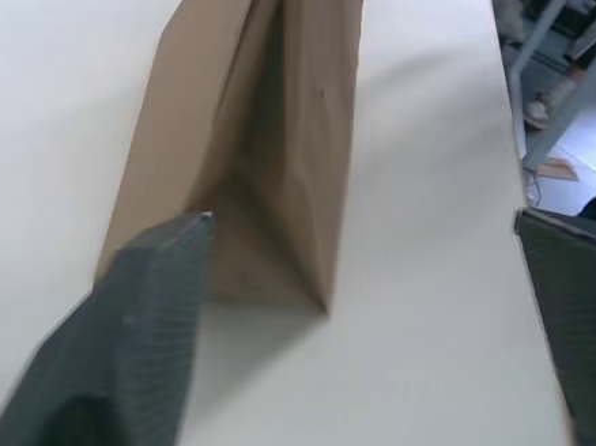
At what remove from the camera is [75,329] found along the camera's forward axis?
66 mm

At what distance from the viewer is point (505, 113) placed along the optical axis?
429 mm

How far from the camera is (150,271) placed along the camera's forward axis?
73 millimetres

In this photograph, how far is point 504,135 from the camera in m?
0.41

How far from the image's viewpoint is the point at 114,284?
0.235 ft

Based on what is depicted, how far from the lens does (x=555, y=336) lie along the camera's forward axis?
89mm
